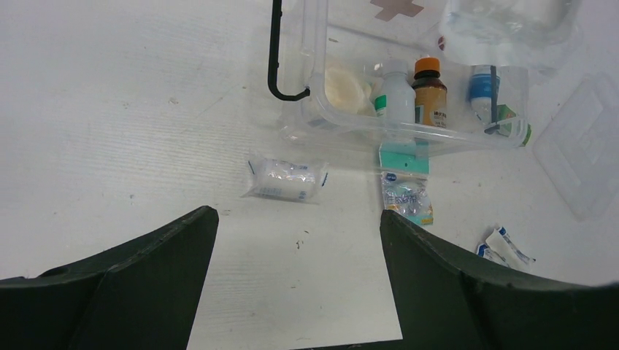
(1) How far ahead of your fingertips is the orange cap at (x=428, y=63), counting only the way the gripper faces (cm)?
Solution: 26.3cm
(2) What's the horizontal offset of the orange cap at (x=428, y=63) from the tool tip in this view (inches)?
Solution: Right 5.7in
